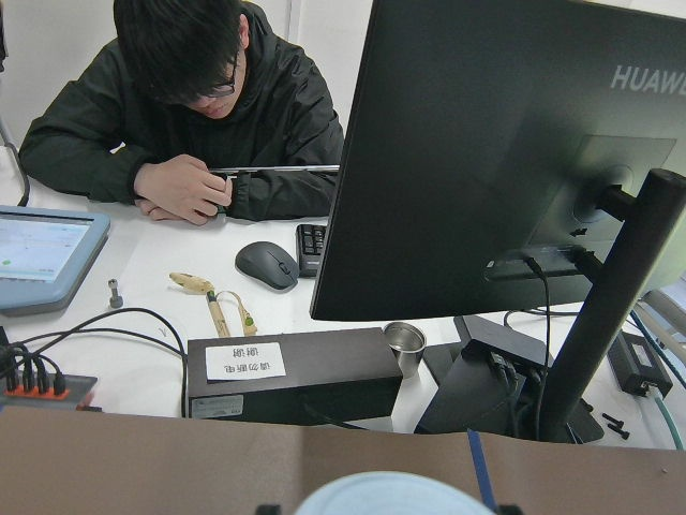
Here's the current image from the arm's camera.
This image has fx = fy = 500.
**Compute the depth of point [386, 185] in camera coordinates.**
About 41.0cm.

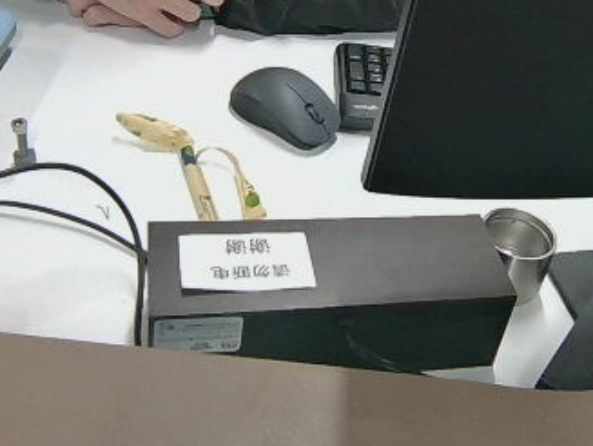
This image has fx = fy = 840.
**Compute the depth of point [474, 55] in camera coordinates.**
About 41.8cm.

